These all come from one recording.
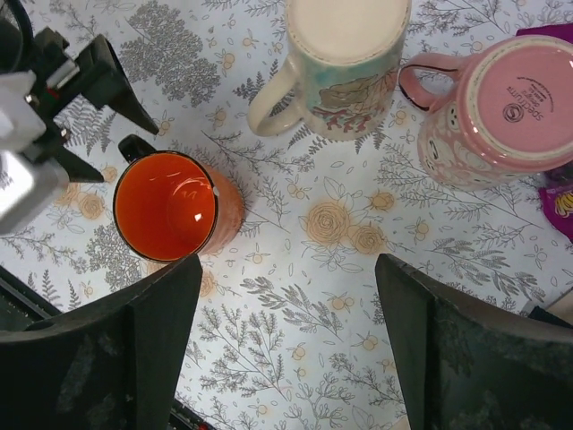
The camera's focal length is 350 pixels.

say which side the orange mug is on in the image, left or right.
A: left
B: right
A
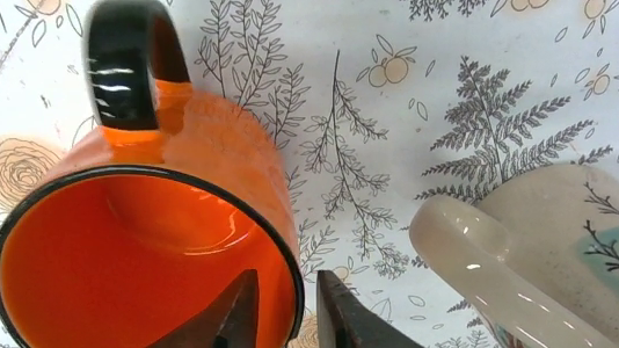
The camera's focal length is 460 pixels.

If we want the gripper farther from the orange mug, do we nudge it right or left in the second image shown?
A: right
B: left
A
